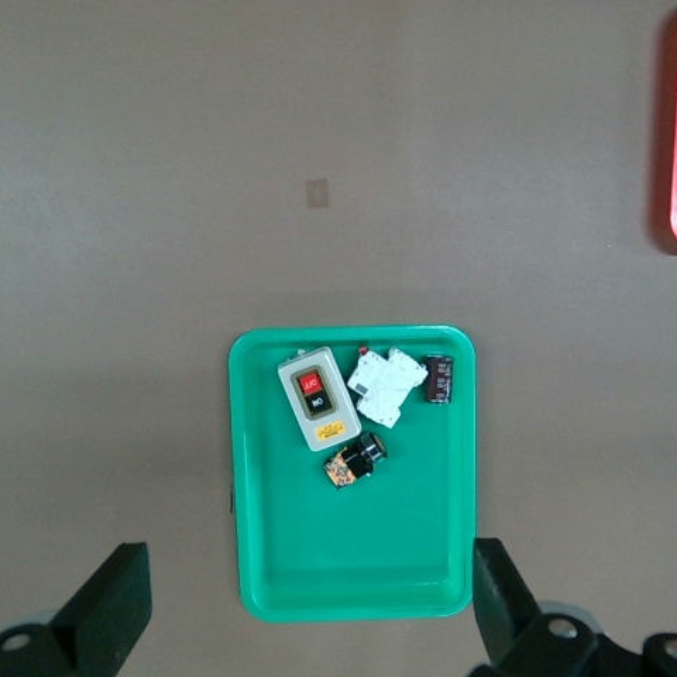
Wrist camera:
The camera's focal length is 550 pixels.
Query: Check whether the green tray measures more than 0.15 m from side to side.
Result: Yes
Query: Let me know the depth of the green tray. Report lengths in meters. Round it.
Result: 0.63 m
